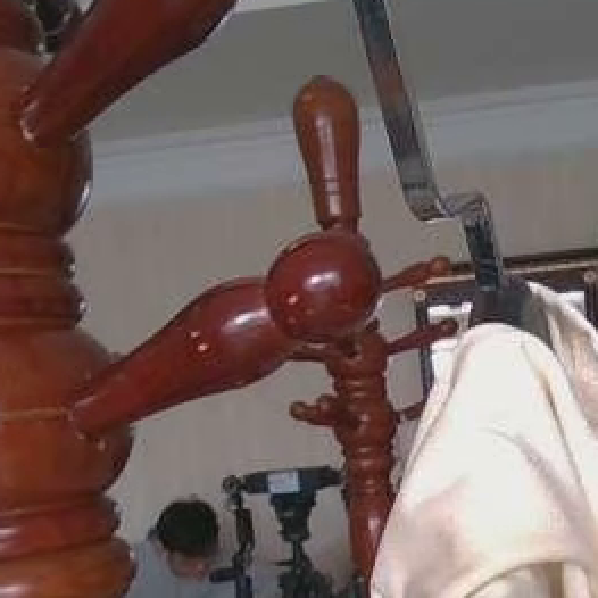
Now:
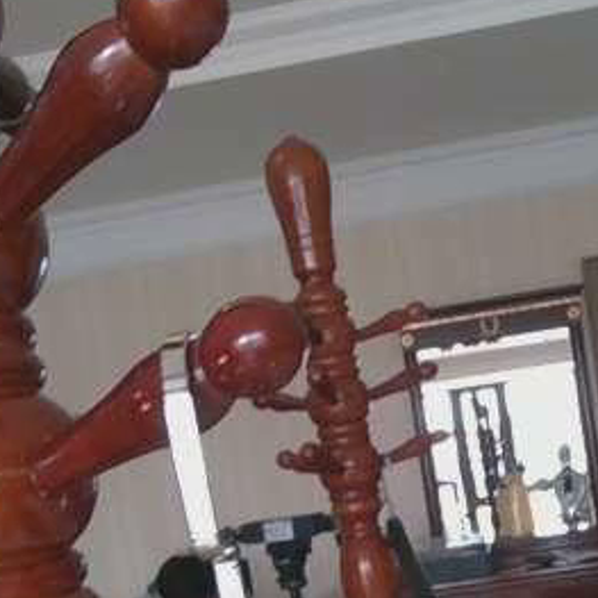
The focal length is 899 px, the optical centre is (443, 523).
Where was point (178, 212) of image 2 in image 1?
[192, 151]
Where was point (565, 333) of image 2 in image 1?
[580, 297]
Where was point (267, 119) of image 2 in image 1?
[288, 58]
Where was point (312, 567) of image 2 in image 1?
[315, 520]
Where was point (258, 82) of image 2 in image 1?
[281, 19]
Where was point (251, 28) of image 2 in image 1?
out of view
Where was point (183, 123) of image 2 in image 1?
[202, 58]
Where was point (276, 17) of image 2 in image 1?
out of view
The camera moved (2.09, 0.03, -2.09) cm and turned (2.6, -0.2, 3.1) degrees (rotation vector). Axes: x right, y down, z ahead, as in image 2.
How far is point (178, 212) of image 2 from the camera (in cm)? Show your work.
Same point in image 1: (192, 151)
Lens distortion: small
With the camera's turn undone = (192, 151) rotated by (-2.6, 0.2, -3.1) degrees = (181, 212)
Shift in x = 181 − 178 = 3 px, too small to triangulate
Depth by eye ≈ 358.7 cm
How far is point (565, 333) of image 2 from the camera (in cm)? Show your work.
Same point in image 1: (580, 297)
Lens distortion: small
With the camera's turn undone = (580, 297) rotated by (-2.6, 0.2, -3.1) degrees = (571, 333)
Shift in x = 571 − 565 = 6 px, too small to triangulate
Depth by eye ≈ 346.3 cm
